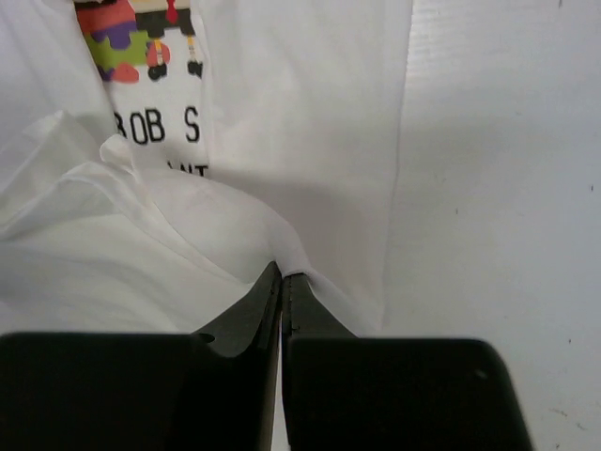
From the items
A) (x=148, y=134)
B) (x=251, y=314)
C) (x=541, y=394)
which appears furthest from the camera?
(x=541, y=394)

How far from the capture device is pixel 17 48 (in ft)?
0.75

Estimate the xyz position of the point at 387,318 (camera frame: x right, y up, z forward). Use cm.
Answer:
(6.5, -6.5, 27.6)

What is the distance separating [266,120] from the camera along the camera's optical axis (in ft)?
0.77

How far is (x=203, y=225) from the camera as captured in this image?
7.49 inches

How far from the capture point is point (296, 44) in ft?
0.71

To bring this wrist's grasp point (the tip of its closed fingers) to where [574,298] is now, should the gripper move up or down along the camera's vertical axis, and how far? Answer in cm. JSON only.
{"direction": "down", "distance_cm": 3.0}

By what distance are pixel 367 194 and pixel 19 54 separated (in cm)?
23.9

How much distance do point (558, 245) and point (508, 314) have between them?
59 mm

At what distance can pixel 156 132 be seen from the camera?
0.801 feet

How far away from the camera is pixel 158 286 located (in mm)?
250

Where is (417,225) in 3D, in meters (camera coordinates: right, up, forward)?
(0.079, 0.004, 0.248)

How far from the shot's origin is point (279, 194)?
248 mm

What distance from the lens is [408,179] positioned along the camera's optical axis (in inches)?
9.37

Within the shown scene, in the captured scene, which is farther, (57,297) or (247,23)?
(57,297)

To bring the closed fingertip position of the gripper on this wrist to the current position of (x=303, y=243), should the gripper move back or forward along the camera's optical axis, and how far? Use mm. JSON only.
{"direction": "forward", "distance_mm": 108}

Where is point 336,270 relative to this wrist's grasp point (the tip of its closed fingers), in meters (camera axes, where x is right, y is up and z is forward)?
(0.032, -0.011, 0.112)

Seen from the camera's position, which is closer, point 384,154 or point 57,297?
point 384,154

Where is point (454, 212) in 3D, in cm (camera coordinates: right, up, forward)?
(10.1, 1.2, 24.3)

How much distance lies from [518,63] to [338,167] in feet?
0.39

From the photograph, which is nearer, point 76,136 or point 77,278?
point 76,136

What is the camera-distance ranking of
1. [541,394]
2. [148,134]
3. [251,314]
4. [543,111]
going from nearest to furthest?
1. [251,314]
2. [543,111]
3. [148,134]
4. [541,394]

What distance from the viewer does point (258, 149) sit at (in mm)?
240

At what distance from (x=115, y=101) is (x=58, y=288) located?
0.14 metres

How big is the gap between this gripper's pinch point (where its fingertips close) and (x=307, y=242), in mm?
109

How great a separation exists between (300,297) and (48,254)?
226mm

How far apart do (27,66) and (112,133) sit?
6.7 cm
